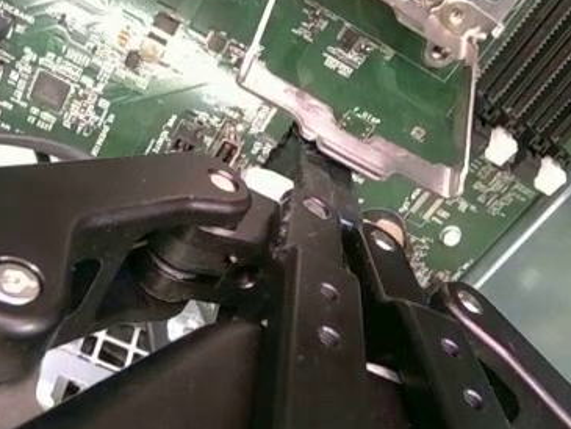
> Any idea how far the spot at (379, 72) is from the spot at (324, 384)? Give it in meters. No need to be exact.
0.14 meters
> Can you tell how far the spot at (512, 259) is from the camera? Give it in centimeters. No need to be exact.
22 centimeters
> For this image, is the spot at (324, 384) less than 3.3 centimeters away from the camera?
no
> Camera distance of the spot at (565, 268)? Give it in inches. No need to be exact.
8 inches
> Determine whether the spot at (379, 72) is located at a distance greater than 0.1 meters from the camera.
yes
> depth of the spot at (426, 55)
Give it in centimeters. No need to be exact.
19 centimeters
